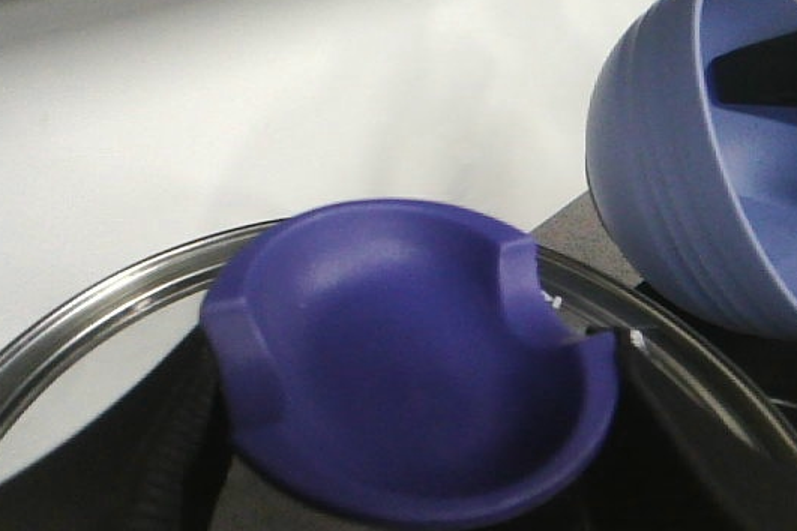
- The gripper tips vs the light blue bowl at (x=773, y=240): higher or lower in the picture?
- lower
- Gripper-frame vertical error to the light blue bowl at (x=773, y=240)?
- 67mm down
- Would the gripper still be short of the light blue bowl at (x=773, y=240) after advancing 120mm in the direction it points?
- yes
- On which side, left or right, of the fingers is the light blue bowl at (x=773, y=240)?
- right
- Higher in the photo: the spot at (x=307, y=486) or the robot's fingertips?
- the robot's fingertips
